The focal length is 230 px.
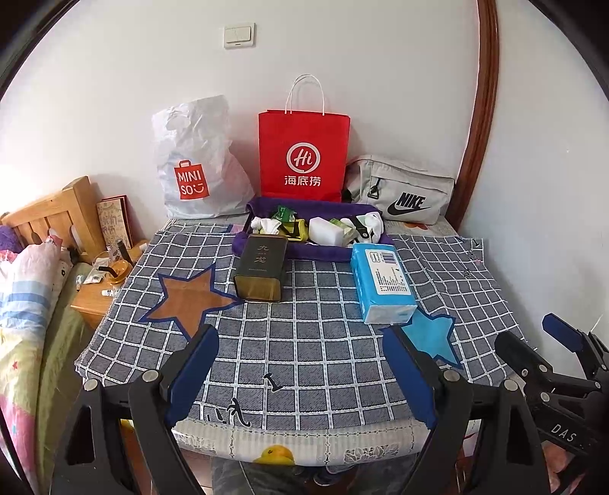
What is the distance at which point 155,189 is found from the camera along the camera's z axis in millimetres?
692

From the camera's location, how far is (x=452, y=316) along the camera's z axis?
1.272 ft

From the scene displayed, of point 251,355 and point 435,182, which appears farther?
point 435,182

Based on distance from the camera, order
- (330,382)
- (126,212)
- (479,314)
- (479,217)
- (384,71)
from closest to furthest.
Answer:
(330,382)
(479,314)
(384,71)
(479,217)
(126,212)

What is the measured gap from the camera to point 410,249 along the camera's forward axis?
0.547 metres

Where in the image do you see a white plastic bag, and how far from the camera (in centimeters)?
(198, 163), 46.3 centimeters

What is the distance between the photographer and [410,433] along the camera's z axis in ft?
0.787

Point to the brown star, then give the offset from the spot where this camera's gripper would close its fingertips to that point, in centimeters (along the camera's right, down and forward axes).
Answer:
(190, 300), offset (-20.3, 3.1, 26.2)

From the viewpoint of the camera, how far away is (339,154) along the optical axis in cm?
55.1

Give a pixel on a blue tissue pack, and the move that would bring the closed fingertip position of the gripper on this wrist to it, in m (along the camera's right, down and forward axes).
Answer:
(382, 281), offset (0.139, -0.006, 0.251)

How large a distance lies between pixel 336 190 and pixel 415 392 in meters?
0.605

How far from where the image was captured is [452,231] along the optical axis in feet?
2.162

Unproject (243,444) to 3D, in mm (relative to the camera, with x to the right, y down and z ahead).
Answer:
(-74, 230, 229)

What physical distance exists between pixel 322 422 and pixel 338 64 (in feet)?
2.651

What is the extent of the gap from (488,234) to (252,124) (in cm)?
84.7

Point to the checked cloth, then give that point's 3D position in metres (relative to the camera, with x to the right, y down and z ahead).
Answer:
(324, 342), at (0.036, 0.122, 0.352)

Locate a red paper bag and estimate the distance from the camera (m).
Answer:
(304,156), 0.554 m

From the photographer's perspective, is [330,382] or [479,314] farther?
[479,314]

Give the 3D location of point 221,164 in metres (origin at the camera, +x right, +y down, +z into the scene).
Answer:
(-0.183, -0.230, 0.481)

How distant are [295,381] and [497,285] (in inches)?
22.46

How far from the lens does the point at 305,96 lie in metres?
0.543

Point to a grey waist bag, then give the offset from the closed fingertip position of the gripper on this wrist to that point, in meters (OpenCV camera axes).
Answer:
(403,188), offset (0.290, -0.252, 0.464)

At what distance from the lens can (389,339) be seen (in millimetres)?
107
